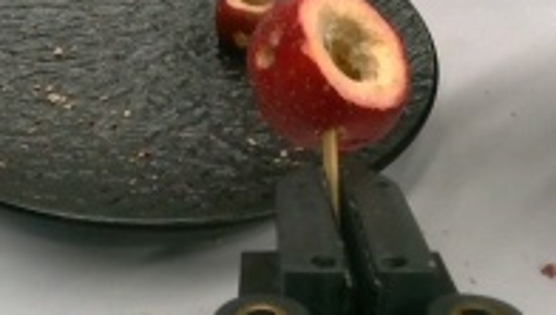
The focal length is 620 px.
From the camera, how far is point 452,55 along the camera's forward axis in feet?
0.941

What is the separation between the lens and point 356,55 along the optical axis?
11.2 centimetres

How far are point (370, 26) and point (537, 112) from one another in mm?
175

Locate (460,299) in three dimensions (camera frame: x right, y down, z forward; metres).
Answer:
(0.022, 0.017, 0.074)

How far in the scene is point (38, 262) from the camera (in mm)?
176

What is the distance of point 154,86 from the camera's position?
22.8 cm

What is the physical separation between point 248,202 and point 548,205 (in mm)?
113

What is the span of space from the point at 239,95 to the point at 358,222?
146mm

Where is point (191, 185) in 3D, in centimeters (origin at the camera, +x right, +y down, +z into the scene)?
(-2.6, 0.9, 18.4)

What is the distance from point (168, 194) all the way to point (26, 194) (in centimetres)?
3.9

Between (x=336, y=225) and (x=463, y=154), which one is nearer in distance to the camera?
(x=336, y=225)

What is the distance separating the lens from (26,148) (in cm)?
18.9

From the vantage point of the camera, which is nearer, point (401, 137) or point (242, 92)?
point (401, 137)

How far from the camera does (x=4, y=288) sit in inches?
6.65

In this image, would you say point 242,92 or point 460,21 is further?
point 460,21

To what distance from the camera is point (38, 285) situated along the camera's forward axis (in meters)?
0.171

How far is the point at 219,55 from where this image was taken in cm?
24.9

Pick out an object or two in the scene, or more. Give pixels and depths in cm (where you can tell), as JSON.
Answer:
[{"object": "thin wooden skewer", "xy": [330, 157]}, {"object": "dark plate", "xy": [21, 86], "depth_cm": 21.5}]
